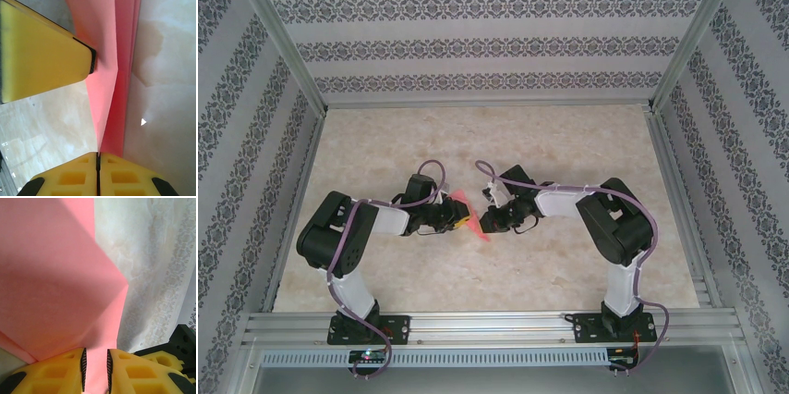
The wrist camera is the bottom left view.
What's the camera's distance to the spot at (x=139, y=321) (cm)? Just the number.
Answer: 19.6
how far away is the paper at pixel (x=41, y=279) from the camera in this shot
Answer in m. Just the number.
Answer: 0.059
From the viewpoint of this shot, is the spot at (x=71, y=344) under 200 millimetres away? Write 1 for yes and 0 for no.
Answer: 1
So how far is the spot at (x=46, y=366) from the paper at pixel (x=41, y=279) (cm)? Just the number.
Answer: 3.9
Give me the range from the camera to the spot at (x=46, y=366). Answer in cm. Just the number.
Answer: 7.0
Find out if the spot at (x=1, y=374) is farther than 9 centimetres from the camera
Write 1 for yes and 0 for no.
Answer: 0
